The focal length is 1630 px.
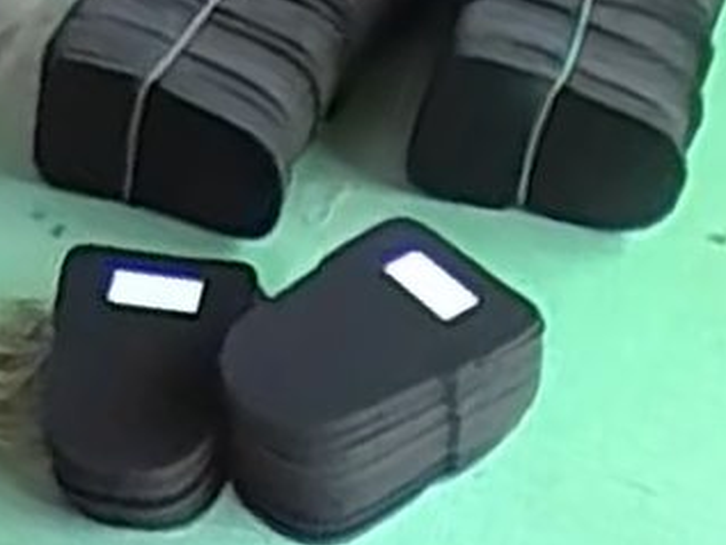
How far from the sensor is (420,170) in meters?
0.880

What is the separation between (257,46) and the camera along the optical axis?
2.755 ft

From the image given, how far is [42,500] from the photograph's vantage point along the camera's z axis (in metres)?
0.708

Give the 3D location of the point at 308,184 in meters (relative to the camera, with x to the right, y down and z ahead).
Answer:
(-0.029, -0.047, 0.872)

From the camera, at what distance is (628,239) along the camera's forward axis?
86.3cm

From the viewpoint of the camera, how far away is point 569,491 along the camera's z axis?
0.748 meters

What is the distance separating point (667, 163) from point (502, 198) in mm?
88

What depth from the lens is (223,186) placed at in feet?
2.693

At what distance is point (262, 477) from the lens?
0.707m

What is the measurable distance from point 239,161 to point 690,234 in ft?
0.798

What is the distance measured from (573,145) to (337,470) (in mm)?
251

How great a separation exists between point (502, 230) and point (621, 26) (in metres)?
0.133

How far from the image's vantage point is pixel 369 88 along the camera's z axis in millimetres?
1031

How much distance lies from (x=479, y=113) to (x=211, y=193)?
0.474 ft

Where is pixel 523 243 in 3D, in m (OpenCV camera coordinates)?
(0.083, -0.015, 0.859)

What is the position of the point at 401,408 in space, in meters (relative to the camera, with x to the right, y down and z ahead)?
(0.016, 0.057, 0.689)

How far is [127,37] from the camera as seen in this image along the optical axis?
804mm

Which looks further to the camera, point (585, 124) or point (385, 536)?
point (585, 124)

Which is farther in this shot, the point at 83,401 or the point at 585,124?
the point at 585,124

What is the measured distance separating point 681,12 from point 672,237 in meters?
0.136
